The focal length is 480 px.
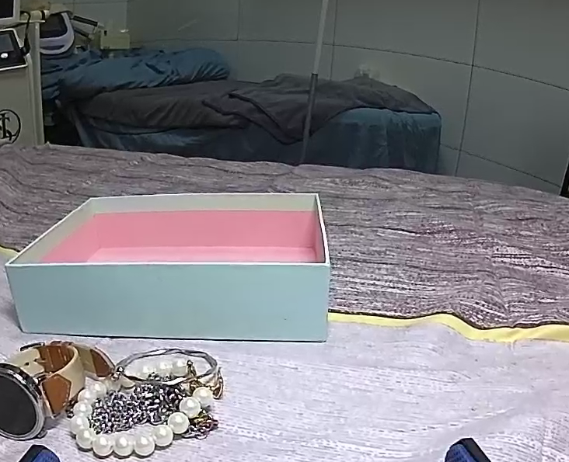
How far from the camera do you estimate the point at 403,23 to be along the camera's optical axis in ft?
5.120

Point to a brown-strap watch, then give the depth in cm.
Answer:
[11, 401], 18.5 cm

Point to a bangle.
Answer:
(169, 358)

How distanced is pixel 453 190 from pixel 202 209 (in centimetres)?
32.7

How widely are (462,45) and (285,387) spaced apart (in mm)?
1513

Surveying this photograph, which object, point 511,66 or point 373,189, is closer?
point 373,189

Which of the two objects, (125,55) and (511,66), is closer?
(511,66)

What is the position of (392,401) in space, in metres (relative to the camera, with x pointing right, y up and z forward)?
(0.054, -0.081, 0.218)

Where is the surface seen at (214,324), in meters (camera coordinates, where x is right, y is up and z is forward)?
(-0.040, -0.053, 0.267)

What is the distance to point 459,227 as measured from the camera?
42.6 cm

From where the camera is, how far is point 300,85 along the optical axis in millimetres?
1197

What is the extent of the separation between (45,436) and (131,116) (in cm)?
149.8

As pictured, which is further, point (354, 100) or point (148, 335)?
point (354, 100)

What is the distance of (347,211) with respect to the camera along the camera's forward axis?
19.28 inches

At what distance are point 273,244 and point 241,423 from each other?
0.214m

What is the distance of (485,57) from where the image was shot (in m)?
1.381

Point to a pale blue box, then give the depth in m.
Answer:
[177, 302], 0.263 m

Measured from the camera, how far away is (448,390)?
0.223m

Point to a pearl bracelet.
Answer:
[131,441]

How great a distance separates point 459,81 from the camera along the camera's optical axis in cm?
147.0

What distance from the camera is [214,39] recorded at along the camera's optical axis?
2.288m
